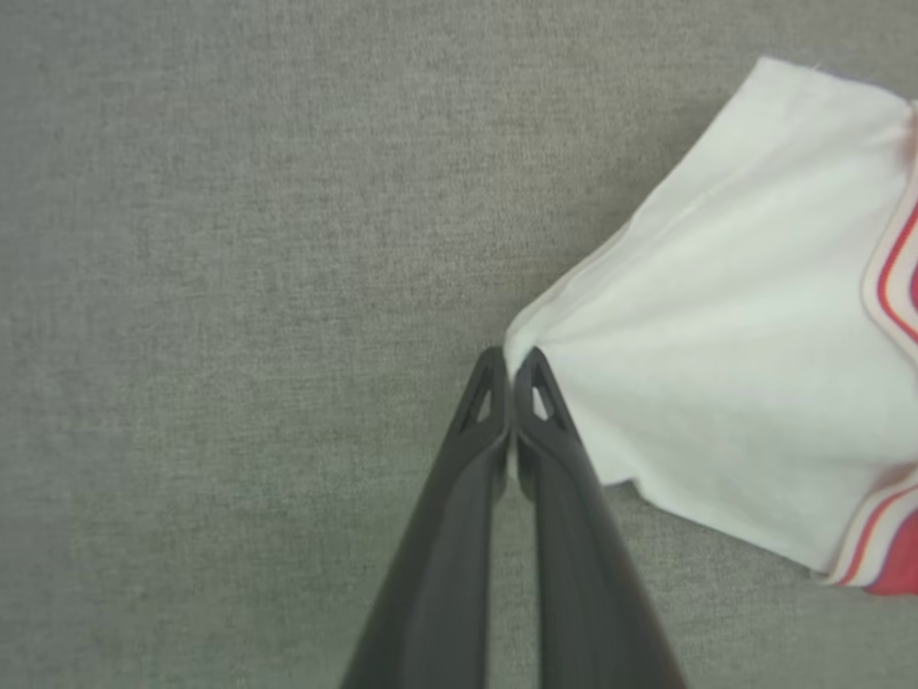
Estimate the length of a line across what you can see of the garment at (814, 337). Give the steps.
Actual size ≈ 14.8 cm
Endpoints: (801, 563), (831, 77)
Size in pixels = sqrt((831 - 801)^2 + (563 - 77)^2) = 487 px
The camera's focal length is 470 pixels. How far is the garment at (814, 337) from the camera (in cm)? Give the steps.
Distance = focal length * actual size / size in pixels = 470 * 14.8 / 487 = 14.3 cm
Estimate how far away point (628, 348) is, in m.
0.126
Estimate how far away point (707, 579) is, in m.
0.133
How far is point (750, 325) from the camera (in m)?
0.132
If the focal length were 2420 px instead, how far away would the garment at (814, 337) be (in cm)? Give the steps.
Distance = focal length * actual size / size in pixels = 2420 * 14.8 / 487 = 73.5 cm
